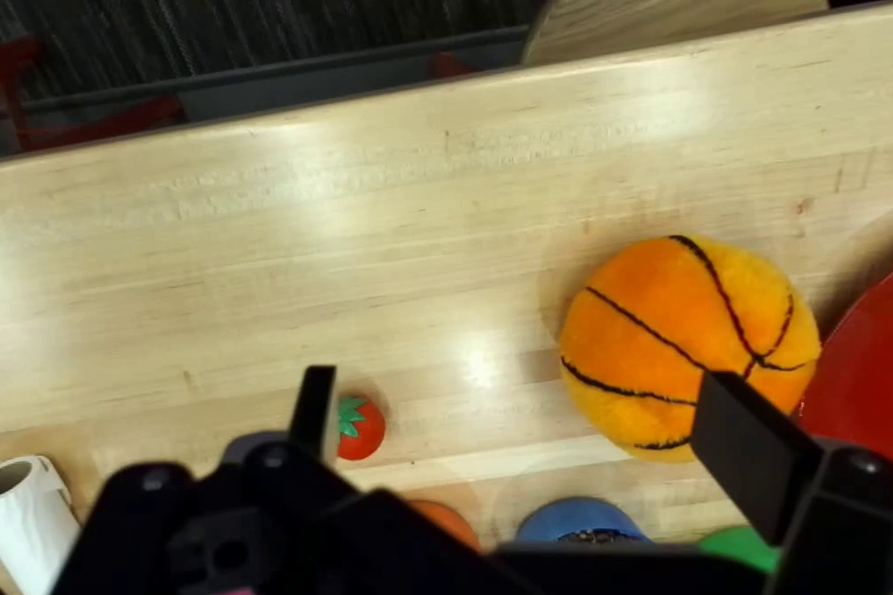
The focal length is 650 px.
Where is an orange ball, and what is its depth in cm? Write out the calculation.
Location: (686, 329)
Endpoints: (570, 396), (794, 289)
Apparent size = sqrt((794 - 570)**2 + (396 - 289)**2) = 248 px
Real size ~ 13.1 cm
Distance from the camera = focal length * real size / apparent size = 650 * 13.1 / 248 = 34.3 cm
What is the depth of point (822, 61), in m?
0.379
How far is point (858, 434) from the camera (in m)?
0.456
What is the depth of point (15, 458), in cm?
48.5
